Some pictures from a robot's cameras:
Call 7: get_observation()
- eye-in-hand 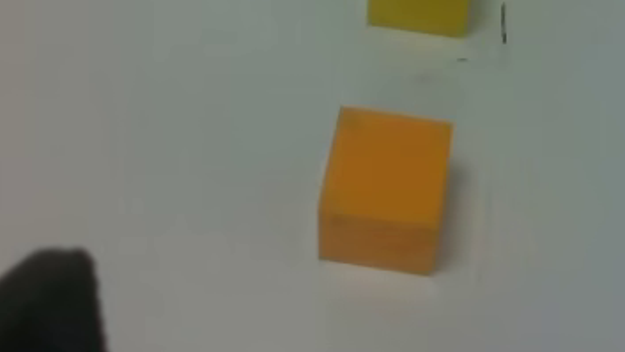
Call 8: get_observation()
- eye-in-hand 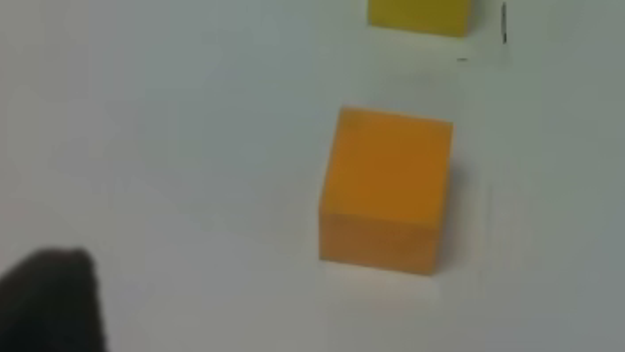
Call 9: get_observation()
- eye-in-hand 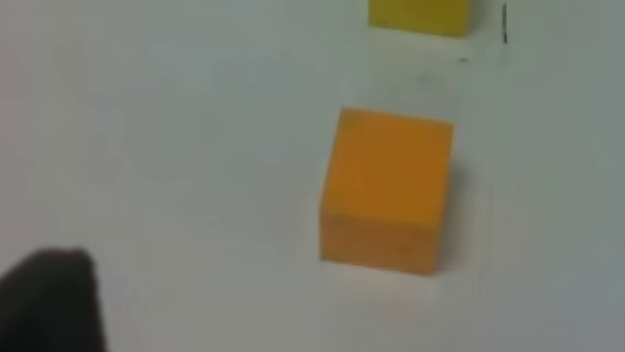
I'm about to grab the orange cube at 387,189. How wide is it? approx. 4.2 centimetres
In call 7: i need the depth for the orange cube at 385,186 approx. 36.3 centimetres
